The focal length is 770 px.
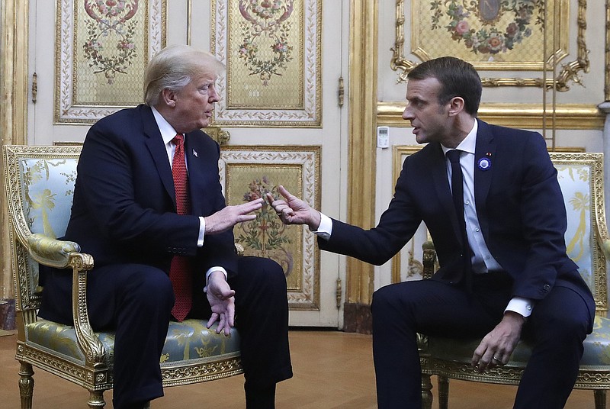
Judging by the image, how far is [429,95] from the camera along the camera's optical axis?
7.48ft

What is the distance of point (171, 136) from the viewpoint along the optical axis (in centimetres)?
241

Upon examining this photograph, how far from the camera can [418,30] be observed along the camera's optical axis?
4242mm

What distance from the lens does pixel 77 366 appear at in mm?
2133

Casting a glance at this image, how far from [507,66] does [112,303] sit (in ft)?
9.23

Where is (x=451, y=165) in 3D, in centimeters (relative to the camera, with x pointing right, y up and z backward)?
(44, 12, -231)

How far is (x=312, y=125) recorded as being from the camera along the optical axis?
4.33 metres

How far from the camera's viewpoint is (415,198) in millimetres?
2363

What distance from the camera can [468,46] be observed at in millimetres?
4227

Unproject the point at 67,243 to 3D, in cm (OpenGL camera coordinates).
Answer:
(-68, -11, -222)

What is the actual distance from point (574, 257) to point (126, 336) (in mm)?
1493

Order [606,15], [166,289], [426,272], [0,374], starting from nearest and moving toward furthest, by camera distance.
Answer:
[166,289]
[426,272]
[0,374]
[606,15]

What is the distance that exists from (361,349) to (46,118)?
2.17 m

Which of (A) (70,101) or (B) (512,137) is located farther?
(A) (70,101)

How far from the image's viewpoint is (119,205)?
2188mm

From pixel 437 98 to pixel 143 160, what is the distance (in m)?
0.89

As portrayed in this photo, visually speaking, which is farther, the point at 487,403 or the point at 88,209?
the point at 487,403

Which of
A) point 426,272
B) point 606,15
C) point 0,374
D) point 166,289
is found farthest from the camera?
point 606,15

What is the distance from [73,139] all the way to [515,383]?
3022 millimetres

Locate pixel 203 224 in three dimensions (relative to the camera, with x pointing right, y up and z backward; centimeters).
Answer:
(-29, -6, -222)

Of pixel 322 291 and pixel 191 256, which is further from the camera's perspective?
pixel 322 291

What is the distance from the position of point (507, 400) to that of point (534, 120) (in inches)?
68.6

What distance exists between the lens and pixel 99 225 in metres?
2.23
